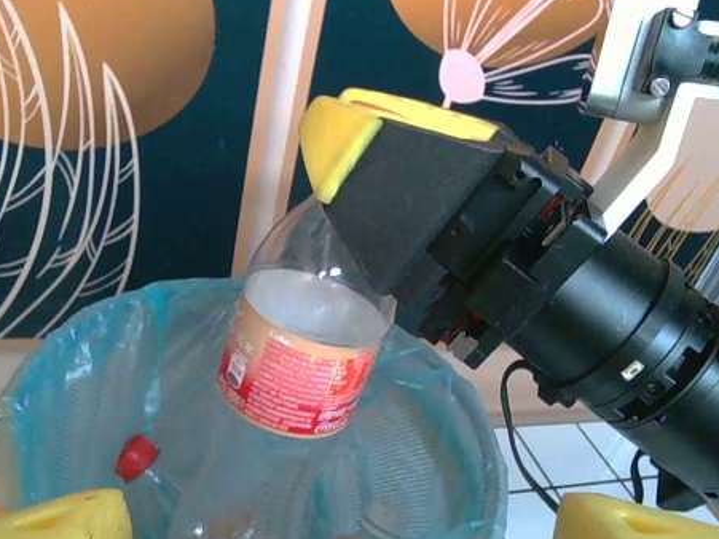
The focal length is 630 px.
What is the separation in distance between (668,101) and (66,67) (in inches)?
17.03

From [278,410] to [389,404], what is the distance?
7.89 inches

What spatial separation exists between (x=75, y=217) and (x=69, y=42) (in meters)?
0.147

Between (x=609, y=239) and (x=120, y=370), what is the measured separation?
295 millimetres

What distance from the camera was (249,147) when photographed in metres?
0.549

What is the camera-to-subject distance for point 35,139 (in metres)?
0.491

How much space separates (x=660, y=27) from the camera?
182mm

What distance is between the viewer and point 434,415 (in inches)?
15.86

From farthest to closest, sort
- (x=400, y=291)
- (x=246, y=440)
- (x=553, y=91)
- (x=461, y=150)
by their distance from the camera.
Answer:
(x=553, y=91) > (x=246, y=440) > (x=400, y=291) > (x=461, y=150)

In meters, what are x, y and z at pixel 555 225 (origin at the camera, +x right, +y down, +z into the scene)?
(0.058, -0.013, 0.189)

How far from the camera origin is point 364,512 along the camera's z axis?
0.453m

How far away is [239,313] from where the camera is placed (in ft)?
0.825

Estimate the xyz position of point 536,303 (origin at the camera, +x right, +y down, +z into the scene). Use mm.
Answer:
(52, 10, 188)

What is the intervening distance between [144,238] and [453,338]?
424 mm

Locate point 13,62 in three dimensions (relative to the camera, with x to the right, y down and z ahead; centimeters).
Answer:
(-25.6, -15.3, 45.8)

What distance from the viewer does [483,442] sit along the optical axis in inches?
14.33

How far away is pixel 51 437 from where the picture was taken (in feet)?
1.033

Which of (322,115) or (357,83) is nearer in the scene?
(322,115)

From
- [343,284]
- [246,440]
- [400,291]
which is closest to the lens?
[400,291]

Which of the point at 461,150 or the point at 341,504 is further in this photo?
the point at 341,504

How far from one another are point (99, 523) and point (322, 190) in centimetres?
14.1

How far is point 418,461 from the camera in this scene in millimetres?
413

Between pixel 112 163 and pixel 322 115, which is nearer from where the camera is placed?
pixel 322 115
